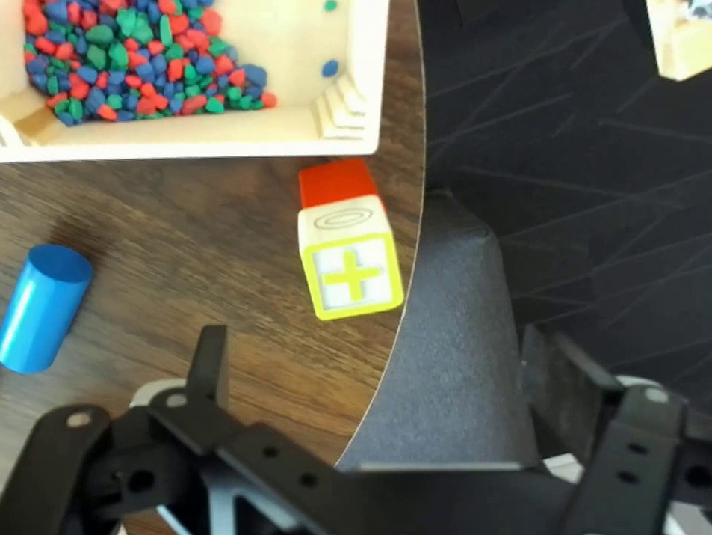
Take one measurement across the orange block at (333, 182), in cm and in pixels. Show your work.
Actual size ≈ 3.1 cm
Opposite edges: (299, 188), (371, 176)
Size in the image = √((371 − 299)² + (188 − 176)²) = 73 px
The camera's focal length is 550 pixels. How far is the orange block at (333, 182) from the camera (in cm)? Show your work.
Depth = focal length × actual size / size in the image = 550 × 3.1 / 73 = 23.4 cm
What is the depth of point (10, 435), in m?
0.33
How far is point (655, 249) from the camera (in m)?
1.45
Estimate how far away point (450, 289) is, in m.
1.08
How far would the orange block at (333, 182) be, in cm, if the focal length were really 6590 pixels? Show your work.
Depth = focal length × actual size / size in the image = 6590 × 3.1 / 73 = 279.8 cm
